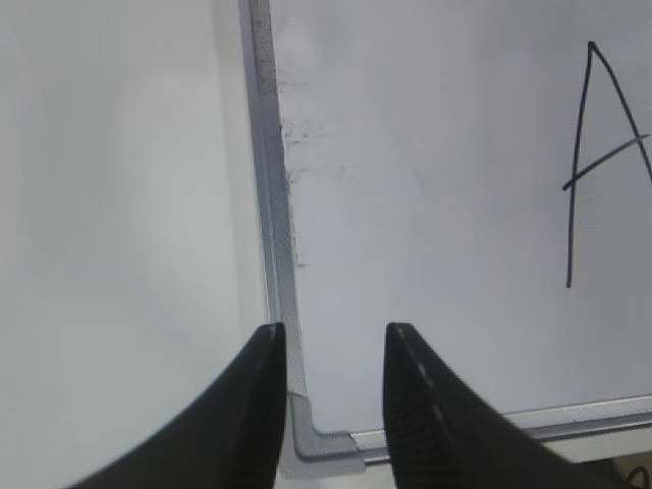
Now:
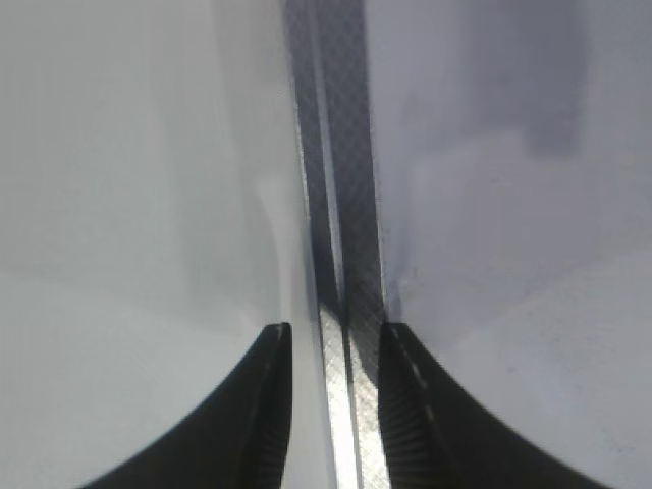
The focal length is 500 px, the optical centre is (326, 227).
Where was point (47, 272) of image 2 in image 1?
[121, 23]
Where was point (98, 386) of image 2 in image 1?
[137, 84]
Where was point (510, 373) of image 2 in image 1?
[328, 70]
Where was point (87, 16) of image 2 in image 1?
out of view
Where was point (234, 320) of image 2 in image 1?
[205, 51]
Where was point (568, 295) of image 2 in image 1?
[349, 33]
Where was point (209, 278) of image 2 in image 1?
[194, 30]
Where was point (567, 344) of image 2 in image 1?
[351, 56]
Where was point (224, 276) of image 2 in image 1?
[201, 29]
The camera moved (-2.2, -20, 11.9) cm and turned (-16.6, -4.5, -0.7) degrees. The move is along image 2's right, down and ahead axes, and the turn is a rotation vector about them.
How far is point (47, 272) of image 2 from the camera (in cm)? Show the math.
In image 1: (121, 23)
Lens distortion: small
Corrected for the turn = (121, 23) rotated by (16.6, 4.5, 0.7) degrees = (137, -167)
Disparity in y = -167 - 272 = -439 px
Pixels from centre = -167 - 227 = -394 px
Depth = (focal length * move down - pixels from centre * move ahead) / disparity = (500 * (-20) - (-394) * 11.9) / (-439) = (-10000 - (-4688.6)) / (-439) = -5311.4 / (-439) = 12.1 cm
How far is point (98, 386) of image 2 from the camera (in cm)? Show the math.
In image 1: (137, 84)
Lens distortion: small
Corrected for the turn = (137, 84) rotated by (16.6, 4.5, 0.7) degrees = (161, -88)
Disparity in y = -88 - 386 = -474 px
Pixels from centre = -88 - 227 = -315 px
Depth = (focal length * move down - pixels from centre * move ahead) / disparity = (500 * (-20) - (-315) * 11.9) / (-474) = (-10000 - (-3748.5)) / (-474) = -6251.5 / (-474) = 13.2 cm
